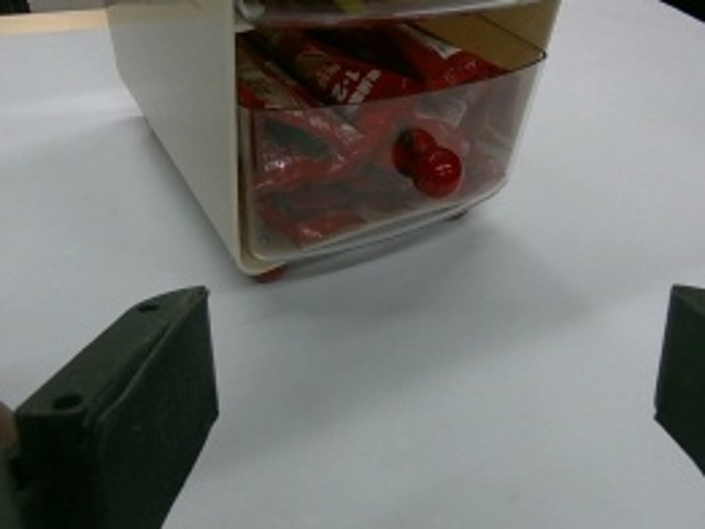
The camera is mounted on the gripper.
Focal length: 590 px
Input: Looking at this photo, what's the depth of the red knob at (x=428, y=163), in inches? Answer in JSON.
Output: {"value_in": 7.6}
Input: Out of the point at (x=95, y=481) and the point at (x=492, y=522), which one is the farther away? Answer in JSON.
Output: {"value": "point at (x=492, y=522)"}
Input: Distance between the red knob at (x=428, y=163) and the point at (x=63, y=79) please
Answer in inches. Answer in JSON.
Output: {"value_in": 9.7}
Input: Tell me the distance between the camera and the point at (x=63, y=79). Answer in inches. Answer in JSON.
Output: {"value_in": 13.4}
Input: How far does the camera sit from the point at (x=255, y=190), in inches? Answer in JSON.
Output: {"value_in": 7.4}
Input: How far into the scene is the point at (x=247, y=230), counting from the camera, in inches? Answer in JSON.
Output: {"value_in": 7.8}
